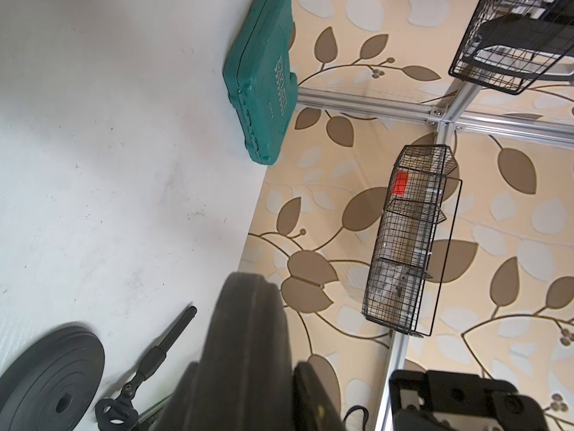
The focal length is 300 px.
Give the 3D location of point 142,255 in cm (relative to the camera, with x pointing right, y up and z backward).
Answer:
(-18.1, -4.6, -34.7)

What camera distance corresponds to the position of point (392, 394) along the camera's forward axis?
0.630 ft

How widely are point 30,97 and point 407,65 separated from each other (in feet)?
2.332

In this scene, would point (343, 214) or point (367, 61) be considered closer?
point (367, 61)

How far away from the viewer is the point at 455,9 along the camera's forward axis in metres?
0.533

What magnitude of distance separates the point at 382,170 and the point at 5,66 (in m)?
0.784

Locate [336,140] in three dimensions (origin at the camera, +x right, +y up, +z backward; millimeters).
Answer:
(135, 200, -856)

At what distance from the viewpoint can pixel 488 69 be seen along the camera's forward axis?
413 mm

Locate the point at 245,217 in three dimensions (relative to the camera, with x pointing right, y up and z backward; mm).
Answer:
(-103, -4, -701)

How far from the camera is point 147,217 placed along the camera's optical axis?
1.123ft

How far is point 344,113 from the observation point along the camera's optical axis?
34.12 inches

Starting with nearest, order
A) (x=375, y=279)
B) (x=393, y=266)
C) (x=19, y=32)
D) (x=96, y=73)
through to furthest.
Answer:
1. (x=19, y=32)
2. (x=96, y=73)
3. (x=393, y=266)
4. (x=375, y=279)

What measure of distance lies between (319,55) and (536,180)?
0.576 metres

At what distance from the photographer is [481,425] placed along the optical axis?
0.170 metres

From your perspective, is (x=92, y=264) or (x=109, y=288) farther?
(x=109, y=288)

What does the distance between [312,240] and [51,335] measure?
0.636 metres

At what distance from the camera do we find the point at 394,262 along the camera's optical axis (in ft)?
2.031

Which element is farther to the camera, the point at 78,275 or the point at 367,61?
the point at 367,61

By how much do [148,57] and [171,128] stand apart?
83 millimetres

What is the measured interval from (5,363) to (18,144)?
0.163 metres

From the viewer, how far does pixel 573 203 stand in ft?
2.448

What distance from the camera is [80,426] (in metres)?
0.310

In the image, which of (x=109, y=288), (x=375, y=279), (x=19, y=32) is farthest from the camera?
(x=375, y=279)
